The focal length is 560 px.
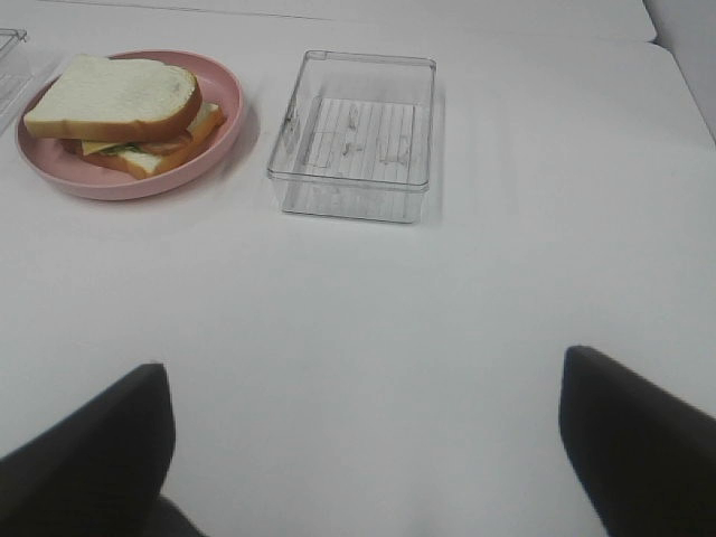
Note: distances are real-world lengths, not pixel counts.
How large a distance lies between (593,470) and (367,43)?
625 mm

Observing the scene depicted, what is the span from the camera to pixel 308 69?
56.7 cm

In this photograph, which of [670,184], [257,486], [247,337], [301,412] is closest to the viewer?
[257,486]

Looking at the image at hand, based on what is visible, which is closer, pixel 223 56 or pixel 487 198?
pixel 487 198

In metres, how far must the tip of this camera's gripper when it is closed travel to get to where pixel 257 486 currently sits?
0.250

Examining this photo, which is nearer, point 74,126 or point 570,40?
point 74,126

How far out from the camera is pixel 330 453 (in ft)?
1.145

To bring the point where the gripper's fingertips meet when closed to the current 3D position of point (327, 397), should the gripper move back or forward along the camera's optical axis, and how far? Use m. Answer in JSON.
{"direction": "forward", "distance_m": 0.253}

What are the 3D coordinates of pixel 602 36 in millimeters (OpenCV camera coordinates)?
(291, -252, 673)

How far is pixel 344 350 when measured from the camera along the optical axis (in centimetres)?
39.6

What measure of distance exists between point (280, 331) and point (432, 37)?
0.434 m

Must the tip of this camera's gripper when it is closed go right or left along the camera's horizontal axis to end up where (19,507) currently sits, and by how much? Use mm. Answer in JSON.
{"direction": "left", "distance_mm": 41}

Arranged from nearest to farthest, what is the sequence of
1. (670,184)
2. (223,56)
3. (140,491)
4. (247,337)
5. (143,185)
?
(140,491) → (247,337) → (143,185) → (670,184) → (223,56)

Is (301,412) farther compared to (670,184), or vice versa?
(670,184)

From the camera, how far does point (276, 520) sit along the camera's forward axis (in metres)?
0.324

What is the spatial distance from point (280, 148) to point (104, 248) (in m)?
0.165

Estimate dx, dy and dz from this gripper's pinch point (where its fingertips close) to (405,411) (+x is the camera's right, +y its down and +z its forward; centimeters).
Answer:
(3.1, 7.6, 24.7)

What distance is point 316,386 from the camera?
37.9 centimetres

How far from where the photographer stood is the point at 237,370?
0.386 meters

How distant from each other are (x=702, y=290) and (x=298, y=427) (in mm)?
321

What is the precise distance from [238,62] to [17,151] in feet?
0.800

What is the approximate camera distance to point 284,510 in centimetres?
32.8

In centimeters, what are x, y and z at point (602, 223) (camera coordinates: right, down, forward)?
(20.7, -2.1, 47.8)

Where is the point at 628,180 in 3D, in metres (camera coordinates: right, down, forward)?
(0.245, -0.061, 0.511)

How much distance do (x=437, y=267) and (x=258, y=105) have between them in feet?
0.893

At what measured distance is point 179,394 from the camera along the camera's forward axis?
375 millimetres

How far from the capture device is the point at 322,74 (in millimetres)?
577
